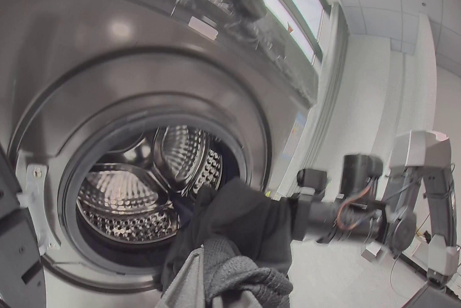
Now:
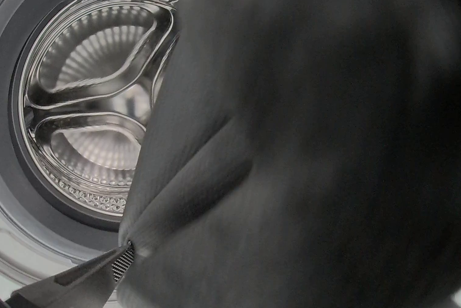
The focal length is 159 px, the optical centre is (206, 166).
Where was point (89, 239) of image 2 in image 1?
[121, 259]
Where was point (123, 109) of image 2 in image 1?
[130, 156]
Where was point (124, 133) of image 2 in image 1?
[131, 173]
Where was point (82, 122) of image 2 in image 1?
[99, 167]
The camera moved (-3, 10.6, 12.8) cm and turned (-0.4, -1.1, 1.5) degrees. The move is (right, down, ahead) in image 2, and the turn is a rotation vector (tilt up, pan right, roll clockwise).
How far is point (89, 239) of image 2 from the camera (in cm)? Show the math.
Same point in image 1: (121, 259)
Lens distortion: too large to triangulate
Depth by eye ~ 14.3 cm
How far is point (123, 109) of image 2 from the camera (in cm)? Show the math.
Same point in image 1: (130, 156)
Lens distortion: too large to triangulate
Depth by eye ~ 33.1 cm
